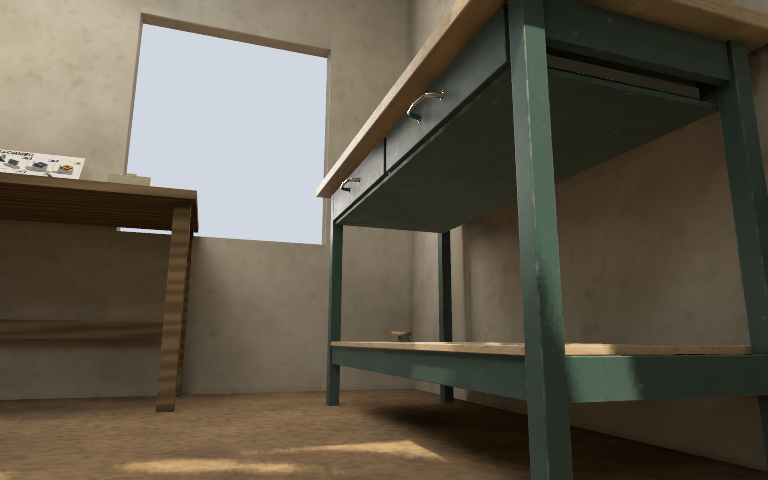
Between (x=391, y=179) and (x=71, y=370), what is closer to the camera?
(x=391, y=179)

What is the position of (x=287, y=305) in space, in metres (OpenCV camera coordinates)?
(-0.491, 0.333, 2.564)

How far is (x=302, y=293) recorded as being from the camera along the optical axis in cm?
260.0

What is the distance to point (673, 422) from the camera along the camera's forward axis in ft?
3.962

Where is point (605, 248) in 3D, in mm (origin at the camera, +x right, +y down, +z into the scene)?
(640, 25, 1455)

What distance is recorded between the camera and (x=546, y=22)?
884 millimetres

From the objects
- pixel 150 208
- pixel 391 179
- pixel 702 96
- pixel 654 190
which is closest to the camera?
pixel 702 96

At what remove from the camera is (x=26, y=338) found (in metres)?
2.109

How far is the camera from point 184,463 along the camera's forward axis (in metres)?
1.044

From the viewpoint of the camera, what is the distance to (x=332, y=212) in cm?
212.6

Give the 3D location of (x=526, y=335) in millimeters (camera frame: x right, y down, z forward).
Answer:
(222, 149, 785)

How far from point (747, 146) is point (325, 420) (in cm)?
133.2

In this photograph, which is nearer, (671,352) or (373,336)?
(671,352)

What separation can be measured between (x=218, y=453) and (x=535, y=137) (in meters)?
0.952

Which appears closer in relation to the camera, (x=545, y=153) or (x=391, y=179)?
(x=545, y=153)

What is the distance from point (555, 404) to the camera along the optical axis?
2.424ft

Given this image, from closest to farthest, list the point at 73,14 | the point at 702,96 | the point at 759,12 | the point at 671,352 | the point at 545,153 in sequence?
the point at 545,153 → the point at 671,352 → the point at 759,12 → the point at 702,96 → the point at 73,14

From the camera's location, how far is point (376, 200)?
5.698 ft

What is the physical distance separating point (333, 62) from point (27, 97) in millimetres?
1520

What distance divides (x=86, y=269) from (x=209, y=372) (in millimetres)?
729

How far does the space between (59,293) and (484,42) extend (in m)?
2.163

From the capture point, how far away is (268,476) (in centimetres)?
94.9

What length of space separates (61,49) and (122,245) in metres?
1.003
